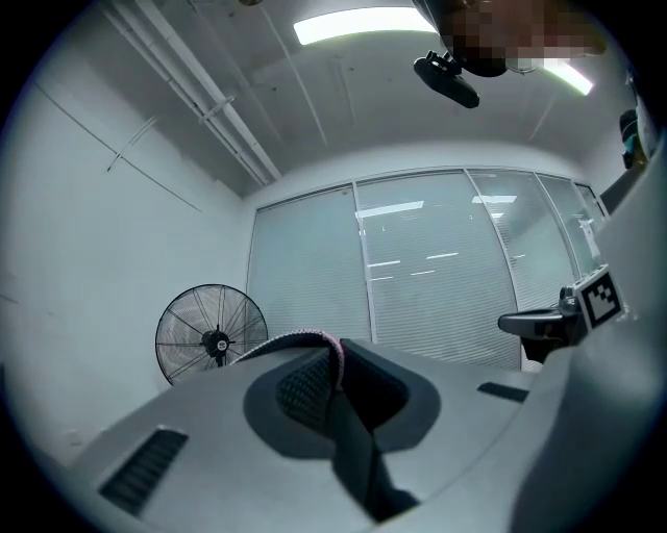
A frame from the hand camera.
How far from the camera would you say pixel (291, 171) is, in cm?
Its depth is about 161.4cm.

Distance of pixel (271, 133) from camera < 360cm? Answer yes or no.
yes

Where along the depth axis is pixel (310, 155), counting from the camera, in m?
The camera is 1.623m from pixel (310, 155).

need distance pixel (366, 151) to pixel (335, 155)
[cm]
roughly 34.2cm

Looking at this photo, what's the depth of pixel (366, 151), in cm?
The camera is 143.5cm from pixel (366, 151).

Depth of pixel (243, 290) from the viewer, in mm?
It's 1269mm away.

